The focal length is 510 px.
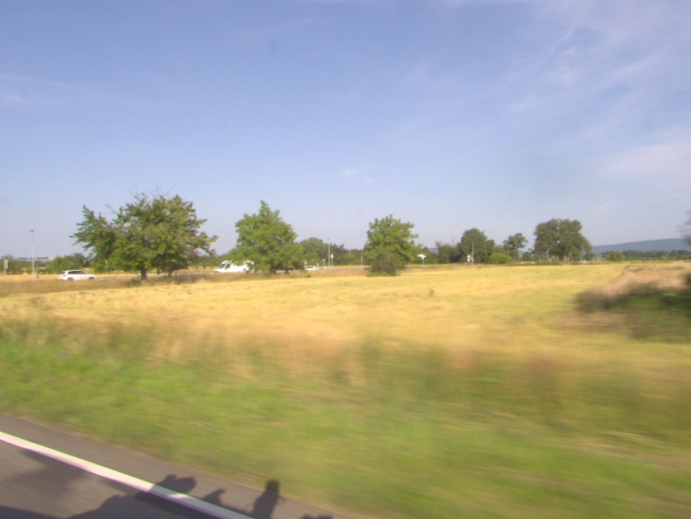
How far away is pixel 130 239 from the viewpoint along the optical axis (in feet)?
125

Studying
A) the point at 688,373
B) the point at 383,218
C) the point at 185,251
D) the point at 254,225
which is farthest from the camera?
the point at 383,218

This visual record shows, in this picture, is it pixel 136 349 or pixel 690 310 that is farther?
pixel 690 310

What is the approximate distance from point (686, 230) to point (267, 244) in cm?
4314

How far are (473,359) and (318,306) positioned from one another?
1108 centimetres

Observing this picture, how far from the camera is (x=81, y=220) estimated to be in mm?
38857

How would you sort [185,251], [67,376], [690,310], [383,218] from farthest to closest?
[383,218] → [185,251] → [690,310] → [67,376]

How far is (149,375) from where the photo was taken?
23.7 ft

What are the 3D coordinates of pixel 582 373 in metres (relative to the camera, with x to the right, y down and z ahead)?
(2.32, 1.07, 5.14)

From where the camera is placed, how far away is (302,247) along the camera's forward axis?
52472mm

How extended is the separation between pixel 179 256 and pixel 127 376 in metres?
36.6

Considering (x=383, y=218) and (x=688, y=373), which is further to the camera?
(x=383, y=218)

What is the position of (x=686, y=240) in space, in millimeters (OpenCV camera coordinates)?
(6453, -334, 10108)

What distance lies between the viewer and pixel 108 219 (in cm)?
3834

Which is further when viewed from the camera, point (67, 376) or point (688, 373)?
point (67, 376)

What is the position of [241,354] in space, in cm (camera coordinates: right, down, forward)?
(-147, 129, 713)

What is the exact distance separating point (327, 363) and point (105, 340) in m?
4.57

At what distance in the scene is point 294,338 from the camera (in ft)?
23.3

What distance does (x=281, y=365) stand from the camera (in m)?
6.89

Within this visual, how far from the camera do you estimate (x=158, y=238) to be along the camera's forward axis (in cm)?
3782

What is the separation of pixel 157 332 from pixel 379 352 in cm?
453

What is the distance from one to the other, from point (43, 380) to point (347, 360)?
13.4 feet

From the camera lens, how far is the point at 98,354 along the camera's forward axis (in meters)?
8.61
